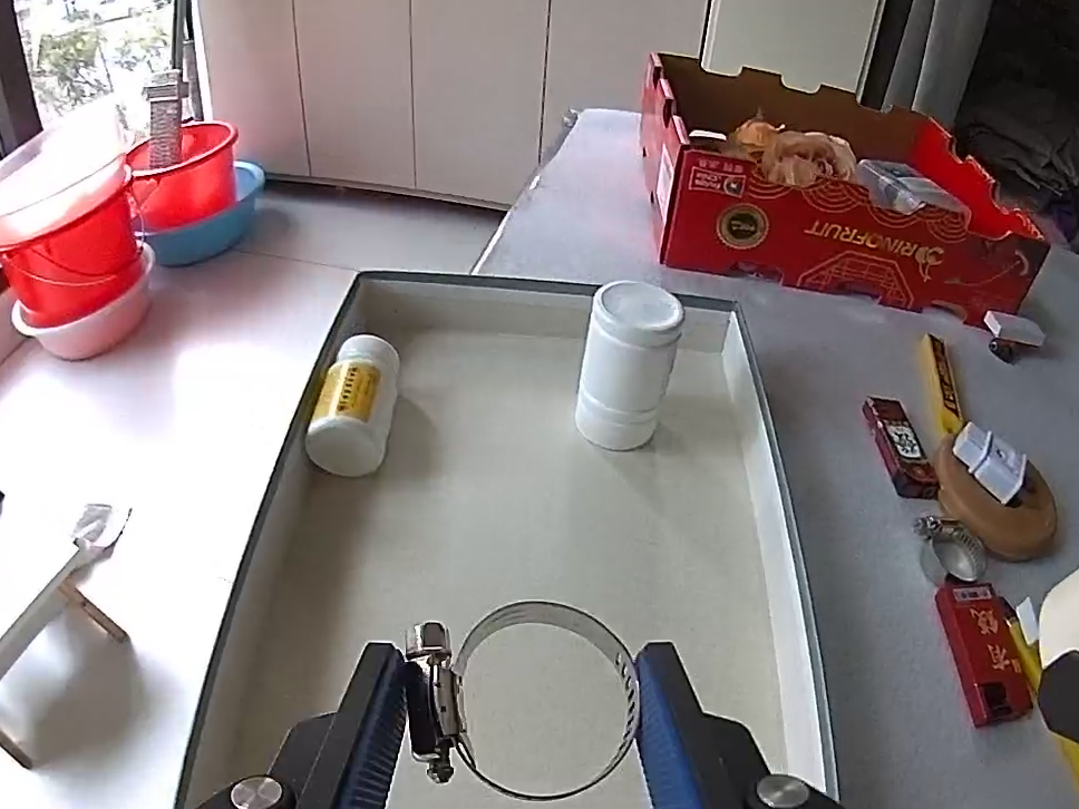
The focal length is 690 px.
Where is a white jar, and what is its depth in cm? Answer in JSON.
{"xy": [635, 321], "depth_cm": 26.7}
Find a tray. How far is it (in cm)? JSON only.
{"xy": [487, 507], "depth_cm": 29.2}
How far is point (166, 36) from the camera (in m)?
1.118
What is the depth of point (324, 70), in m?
1.249
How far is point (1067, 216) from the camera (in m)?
0.853
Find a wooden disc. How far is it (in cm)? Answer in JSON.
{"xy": [1020, 532], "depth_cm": 28.1}
